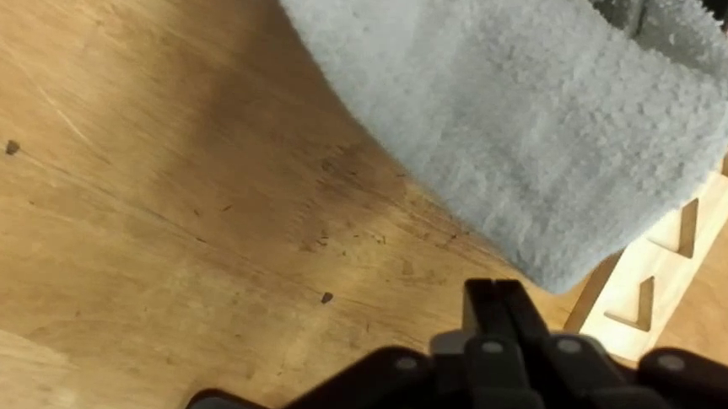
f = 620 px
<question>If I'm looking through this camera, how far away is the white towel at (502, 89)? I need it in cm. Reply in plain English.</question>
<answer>The distance between the camera and the white towel at (502, 89) comes out to 14.3 centimetres.</answer>
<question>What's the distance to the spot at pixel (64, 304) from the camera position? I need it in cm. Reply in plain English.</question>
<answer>The depth of the spot at pixel (64, 304) is 28.3 centimetres.</answer>
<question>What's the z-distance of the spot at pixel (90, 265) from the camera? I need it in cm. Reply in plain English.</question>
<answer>The spot at pixel (90, 265) is at a depth of 28.1 centimetres.</answer>
